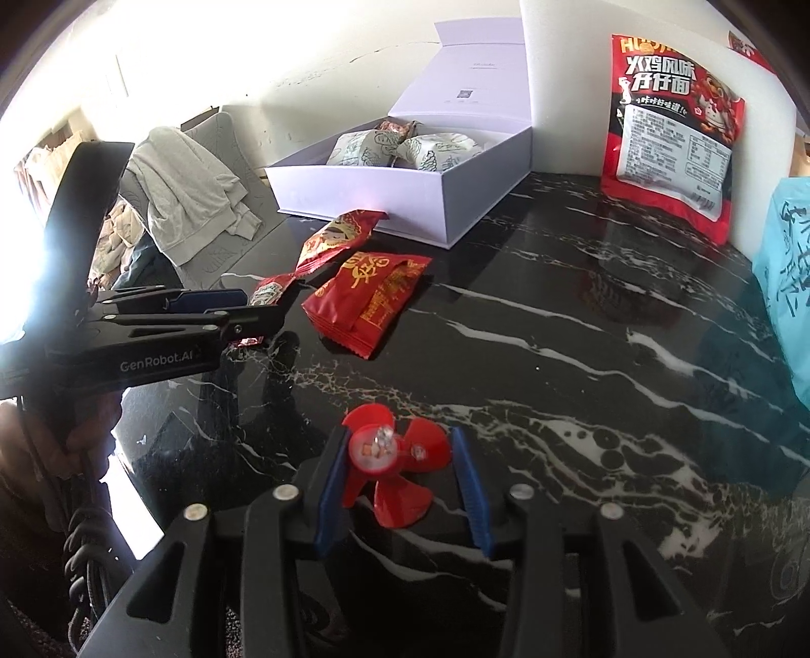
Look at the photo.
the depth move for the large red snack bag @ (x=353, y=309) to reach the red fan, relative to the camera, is closer
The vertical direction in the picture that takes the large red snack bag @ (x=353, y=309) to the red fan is down.
